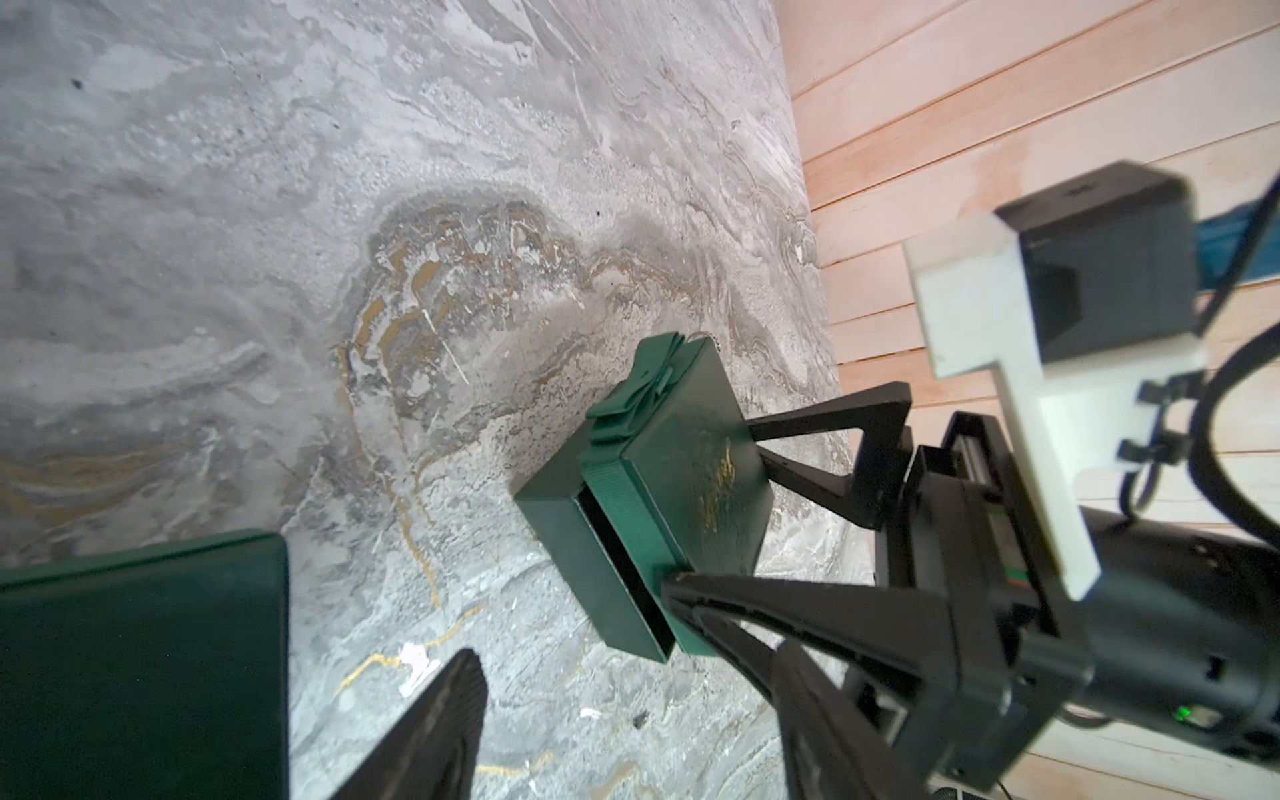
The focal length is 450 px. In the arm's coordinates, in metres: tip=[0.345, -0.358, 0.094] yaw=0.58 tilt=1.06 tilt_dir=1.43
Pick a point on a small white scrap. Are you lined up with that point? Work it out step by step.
Small white scrap: pixel (415, 659)
Spot straight below the gripper: (446, 618)
Gap right in the image ≈ -0.009 m
Gap up in the image ≈ -0.010 m
Image right, in the arm's axes = (cos(yaw), sin(yaw)) = (cos(0.58), sin(0.58)) = (0.836, 0.548)
Image up, in the arm's axes = (-sin(yaw), cos(yaw)) = (-0.548, 0.836)
Move = gap right × image right + gap up × image up = -0.009 × (0.836, 0.548) + (-0.010) × (-0.548, 0.836) = (-0.002, -0.013) m
Goal = tip + move = (0.345, -0.358) + (-0.002, -0.013) = (0.343, -0.371) m
Distance to move = √((-0.002)² + (-0.013)²) = 0.013 m
Lined up (within 0.02 m)? 0.013 < 0.02, so yes
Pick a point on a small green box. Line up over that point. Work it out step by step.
Small green box: pixel (651, 498)
Spot straight below the gripper: (446, 618)
Gap right in the image ≈ 0.027 m
Gap up in the image ≈ 0.035 m
Image right, in the arm's axes = (cos(yaw), sin(yaw)) = (cos(0.58), sin(0.58)) = (0.836, 0.548)
Image up, in the arm's axes = (-sin(yaw), cos(yaw)) = (-0.548, 0.836)
Move = gap right × image right + gap up × image up = 0.027 × (0.836, 0.548) + 0.035 × (-0.548, 0.836) = (0.003, 0.044) m
Goal = tip + move = (0.345, -0.358) + (0.003, 0.044) = (0.348, -0.314) m
Distance to move = √(0.003² + 0.044²) = 0.044 m
Already lined up (within 0.02 m)? 0.044 ≥ 0.02, so no
